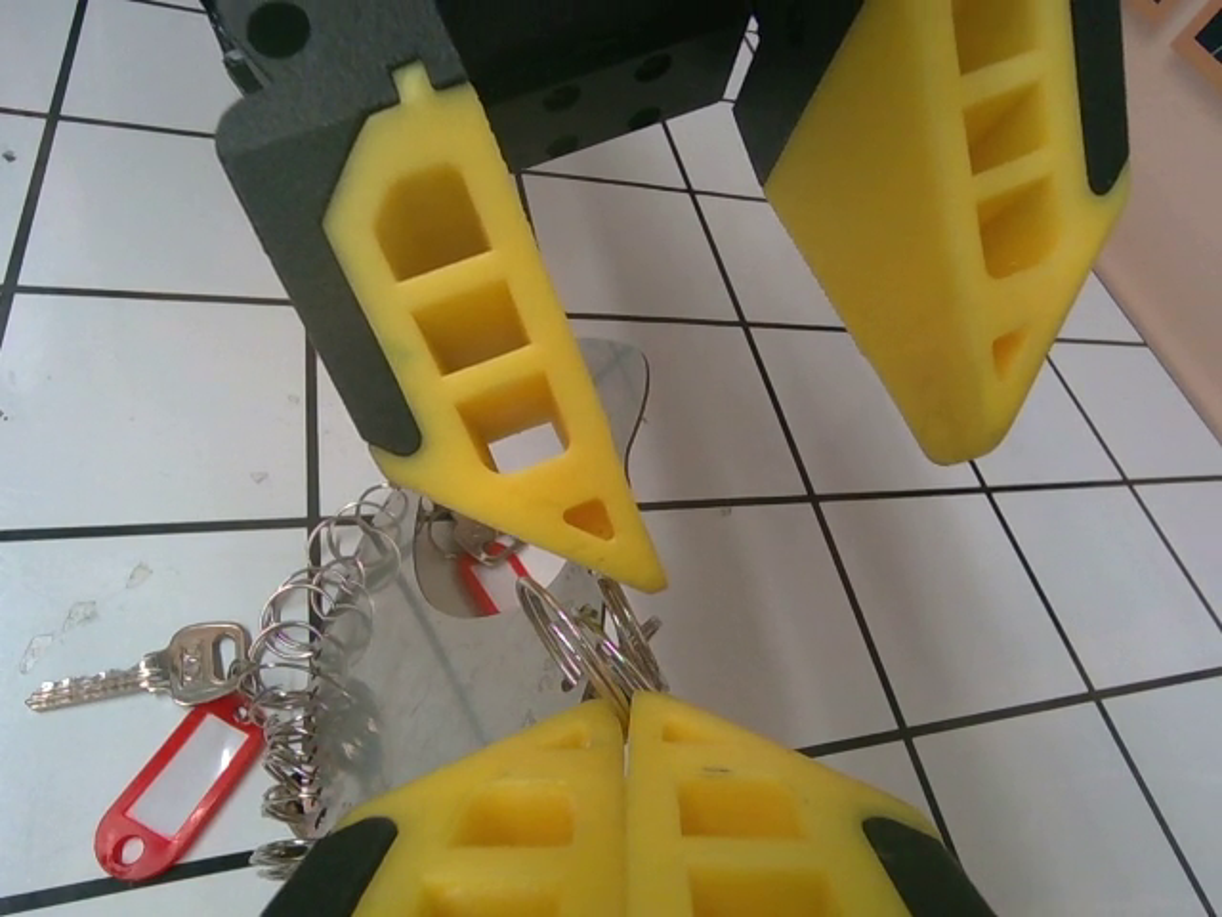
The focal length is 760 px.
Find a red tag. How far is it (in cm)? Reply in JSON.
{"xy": [142, 839], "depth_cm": 19.0}
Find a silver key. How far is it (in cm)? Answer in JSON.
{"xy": [184, 669], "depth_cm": 21.5}
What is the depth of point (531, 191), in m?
0.381
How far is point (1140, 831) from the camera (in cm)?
28.1
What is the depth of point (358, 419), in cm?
8.3
